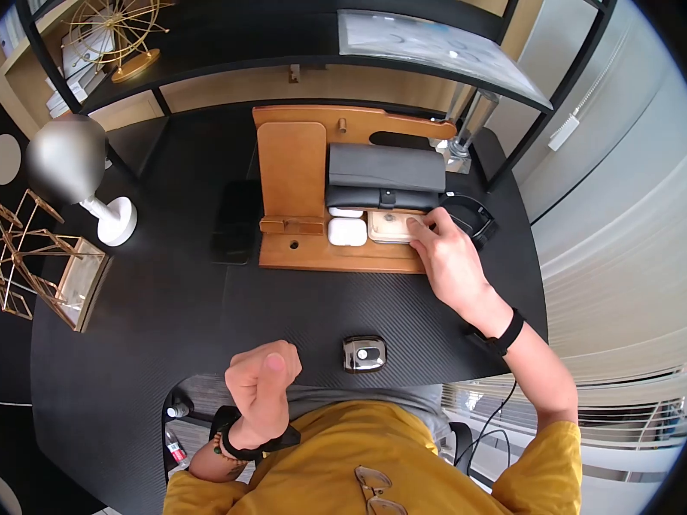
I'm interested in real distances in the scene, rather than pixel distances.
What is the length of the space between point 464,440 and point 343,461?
362mm

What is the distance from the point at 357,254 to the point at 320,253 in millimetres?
58

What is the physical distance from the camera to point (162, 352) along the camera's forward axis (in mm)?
345

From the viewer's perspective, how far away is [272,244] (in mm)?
402

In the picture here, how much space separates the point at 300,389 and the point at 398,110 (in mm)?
744

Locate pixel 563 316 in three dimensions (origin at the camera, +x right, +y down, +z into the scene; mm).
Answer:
(456, 117, 395)

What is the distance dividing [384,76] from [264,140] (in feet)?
1.570

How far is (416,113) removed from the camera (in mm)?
616

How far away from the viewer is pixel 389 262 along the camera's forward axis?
0.415 meters

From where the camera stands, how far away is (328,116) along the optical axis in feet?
1.015

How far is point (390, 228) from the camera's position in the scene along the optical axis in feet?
1.285

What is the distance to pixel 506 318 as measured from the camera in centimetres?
29.8

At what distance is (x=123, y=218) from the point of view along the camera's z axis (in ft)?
1.258

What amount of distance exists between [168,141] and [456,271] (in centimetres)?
64.4

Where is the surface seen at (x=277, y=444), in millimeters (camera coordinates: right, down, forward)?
(-82, 246, 277)

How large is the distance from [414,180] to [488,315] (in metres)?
0.202

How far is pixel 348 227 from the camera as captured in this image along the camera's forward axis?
403 mm

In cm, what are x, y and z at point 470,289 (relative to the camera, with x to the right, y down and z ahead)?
(16.3, 4.0, 30.9)
